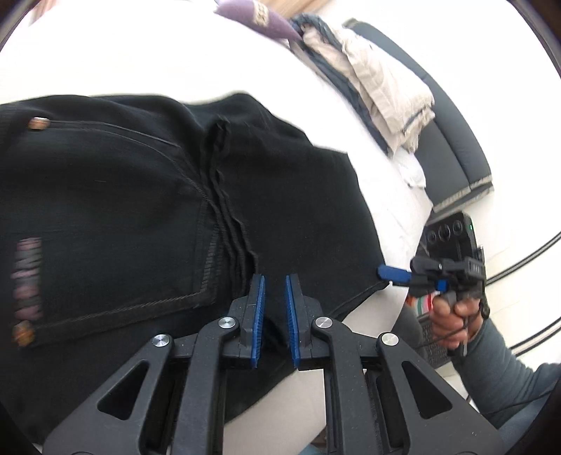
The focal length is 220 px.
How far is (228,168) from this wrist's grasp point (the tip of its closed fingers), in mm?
93

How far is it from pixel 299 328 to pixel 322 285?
0.12 meters

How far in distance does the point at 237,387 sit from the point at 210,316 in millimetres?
52

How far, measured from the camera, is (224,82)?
0.856 ft

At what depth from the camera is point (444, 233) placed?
266 millimetres

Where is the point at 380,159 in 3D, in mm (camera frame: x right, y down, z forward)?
(437, -268, 788)

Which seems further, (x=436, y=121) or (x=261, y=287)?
(x=436, y=121)

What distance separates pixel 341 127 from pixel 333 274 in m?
0.50

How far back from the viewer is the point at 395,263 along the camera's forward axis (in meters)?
0.40

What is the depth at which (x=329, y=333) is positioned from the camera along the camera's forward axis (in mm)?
71

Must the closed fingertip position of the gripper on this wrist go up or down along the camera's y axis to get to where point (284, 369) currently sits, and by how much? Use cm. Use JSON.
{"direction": "down", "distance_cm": 7.5}

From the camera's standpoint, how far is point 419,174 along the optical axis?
3.987 feet

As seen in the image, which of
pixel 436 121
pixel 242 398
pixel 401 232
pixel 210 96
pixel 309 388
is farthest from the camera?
pixel 436 121

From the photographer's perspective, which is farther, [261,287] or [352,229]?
[352,229]

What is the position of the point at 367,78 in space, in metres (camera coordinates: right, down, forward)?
(0.457, -0.728, 0.812)

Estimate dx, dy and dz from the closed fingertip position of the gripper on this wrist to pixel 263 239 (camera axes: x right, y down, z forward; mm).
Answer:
(-9, -23, 37)

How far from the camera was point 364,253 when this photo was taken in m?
0.27

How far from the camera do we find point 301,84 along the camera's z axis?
0.53 meters

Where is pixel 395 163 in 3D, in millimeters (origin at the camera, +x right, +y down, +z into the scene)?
(687, -346, 1059)

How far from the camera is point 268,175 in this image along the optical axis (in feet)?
0.63

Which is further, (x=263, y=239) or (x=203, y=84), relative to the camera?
(x=203, y=84)

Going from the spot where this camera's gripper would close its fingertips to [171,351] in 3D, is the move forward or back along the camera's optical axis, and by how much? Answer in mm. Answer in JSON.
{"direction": "back", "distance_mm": 71}

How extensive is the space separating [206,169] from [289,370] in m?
0.17

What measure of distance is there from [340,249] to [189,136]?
0.19m

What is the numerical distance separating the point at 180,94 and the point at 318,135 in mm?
284

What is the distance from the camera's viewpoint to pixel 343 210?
10.35 inches

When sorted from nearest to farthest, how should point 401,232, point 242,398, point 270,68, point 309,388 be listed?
point 242,398 < point 309,388 < point 270,68 < point 401,232
